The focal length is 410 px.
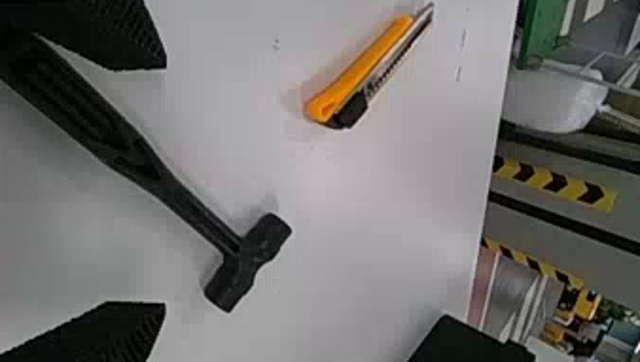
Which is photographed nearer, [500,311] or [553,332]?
[500,311]

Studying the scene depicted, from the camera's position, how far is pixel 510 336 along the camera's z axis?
6.234 m

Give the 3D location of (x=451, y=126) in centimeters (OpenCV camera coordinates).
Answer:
(15.1, -6.3, 47.3)

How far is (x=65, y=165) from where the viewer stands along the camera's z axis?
18.6 cm

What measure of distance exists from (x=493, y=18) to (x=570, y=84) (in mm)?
2030

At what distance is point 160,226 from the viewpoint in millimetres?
233

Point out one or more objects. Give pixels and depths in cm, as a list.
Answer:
- hammer [243,254]: 26.2 cm

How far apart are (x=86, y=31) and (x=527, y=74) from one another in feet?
8.274

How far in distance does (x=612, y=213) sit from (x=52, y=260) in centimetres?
277.6

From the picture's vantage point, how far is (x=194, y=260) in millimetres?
260

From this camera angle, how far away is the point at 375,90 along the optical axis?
0.312 metres

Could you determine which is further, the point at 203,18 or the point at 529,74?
the point at 529,74

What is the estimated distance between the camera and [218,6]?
0.705 ft

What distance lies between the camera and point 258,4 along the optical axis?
0.762 ft

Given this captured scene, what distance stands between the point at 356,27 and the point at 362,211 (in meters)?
0.169

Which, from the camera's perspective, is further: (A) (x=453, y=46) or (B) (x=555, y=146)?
(B) (x=555, y=146)

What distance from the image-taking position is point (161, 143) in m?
0.217

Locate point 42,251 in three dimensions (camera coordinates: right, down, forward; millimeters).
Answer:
(-131, 33, 191)
